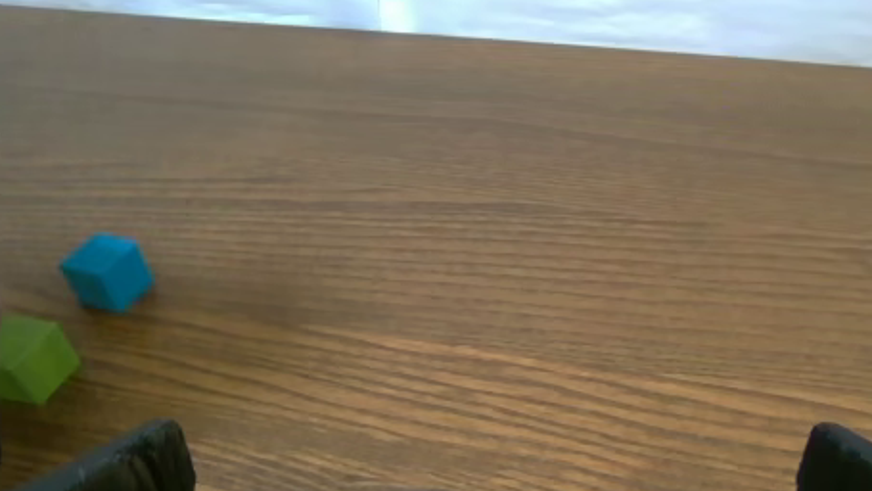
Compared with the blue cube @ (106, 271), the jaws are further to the right in the image.
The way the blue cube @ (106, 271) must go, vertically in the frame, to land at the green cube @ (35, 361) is down.
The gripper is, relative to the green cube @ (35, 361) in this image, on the right.
